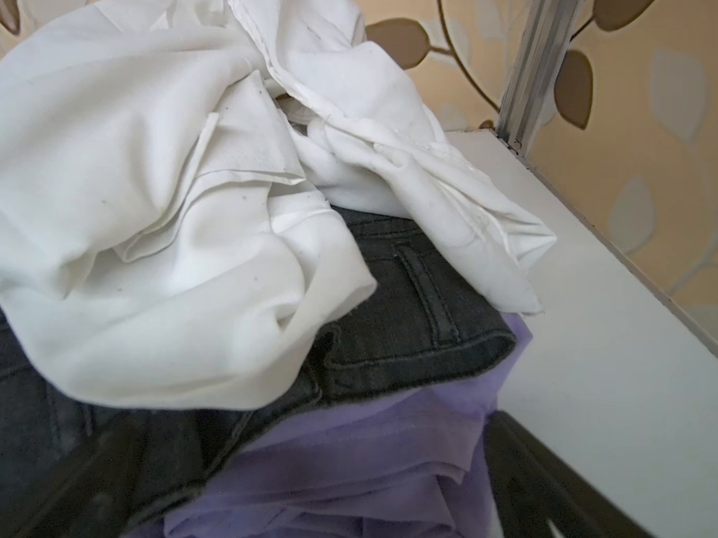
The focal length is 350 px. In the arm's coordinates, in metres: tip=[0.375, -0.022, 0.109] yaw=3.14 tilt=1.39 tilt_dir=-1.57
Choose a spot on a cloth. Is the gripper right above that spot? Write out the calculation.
Cloth: pixel (117, 169)
Going straight down, the gripper lands at: (311, 518)
Error right in the image ≈ -0.063 m
Error up in the image ≈ 0.063 m
Image right, in the arm's axes = (cos(yaw), sin(yaw)) = (cos(3.14), sin(3.14)) = (-1.000, 0.002)
Image up, in the arm's axes = (-sin(yaw), cos(yaw)) = (-0.002, -1.000)
Move = error right × image right + error up × image up = -0.063 × (-1.000, 0.002) + 0.063 × (-0.002, -1.000) = (0.063, -0.063) m
New position = tip + move = (0.375, -0.022) + (0.063, -0.063) = (0.438, -0.085) m
Distance to move = √(0.063² + (-0.063)²) = 0.089 m
Lined up (within 0.02 m)? 0.089 ≥ 0.02, so no
